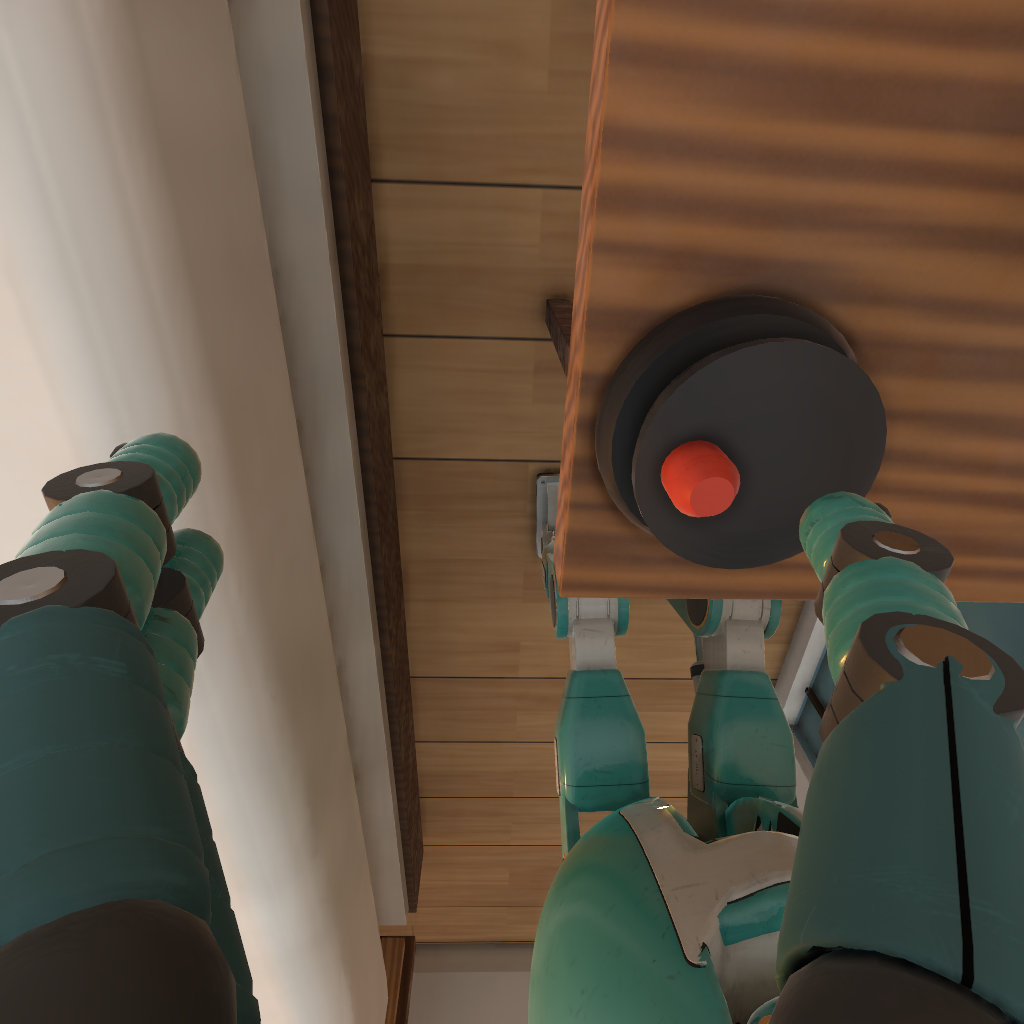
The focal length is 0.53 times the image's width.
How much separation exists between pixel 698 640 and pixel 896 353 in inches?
28.18

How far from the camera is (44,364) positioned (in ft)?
1.225

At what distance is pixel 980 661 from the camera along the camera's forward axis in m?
0.074

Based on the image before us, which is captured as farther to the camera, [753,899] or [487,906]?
[487,906]

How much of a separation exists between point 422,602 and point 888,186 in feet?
3.925

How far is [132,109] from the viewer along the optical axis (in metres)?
0.353

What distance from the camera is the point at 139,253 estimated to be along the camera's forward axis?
37.4 centimetres

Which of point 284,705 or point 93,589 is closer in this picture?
point 93,589

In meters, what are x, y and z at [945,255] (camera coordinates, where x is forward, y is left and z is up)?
(0.230, -0.177, 0.105)

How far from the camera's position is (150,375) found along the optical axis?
40.4cm

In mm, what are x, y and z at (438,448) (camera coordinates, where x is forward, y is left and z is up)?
(1126, 146, 126)

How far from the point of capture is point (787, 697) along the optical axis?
1404 millimetres

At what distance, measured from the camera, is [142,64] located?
0.355 metres

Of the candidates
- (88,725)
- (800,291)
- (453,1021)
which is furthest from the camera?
(453,1021)

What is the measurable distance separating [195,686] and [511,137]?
2.863ft

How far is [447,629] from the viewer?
135.2cm

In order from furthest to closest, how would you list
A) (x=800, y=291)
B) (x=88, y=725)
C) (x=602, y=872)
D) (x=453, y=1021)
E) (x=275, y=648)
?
(x=453, y=1021) > (x=275, y=648) > (x=602, y=872) > (x=800, y=291) > (x=88, y=725)

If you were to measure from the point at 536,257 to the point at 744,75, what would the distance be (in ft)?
2.658

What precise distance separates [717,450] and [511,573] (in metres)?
1.081

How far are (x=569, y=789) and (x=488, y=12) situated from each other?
1060mm

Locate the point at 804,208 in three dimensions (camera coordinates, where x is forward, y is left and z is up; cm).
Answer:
(22.1, -11.4, 11.9)

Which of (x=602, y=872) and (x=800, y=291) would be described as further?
(x=602, y=872)

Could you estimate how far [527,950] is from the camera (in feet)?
6.756
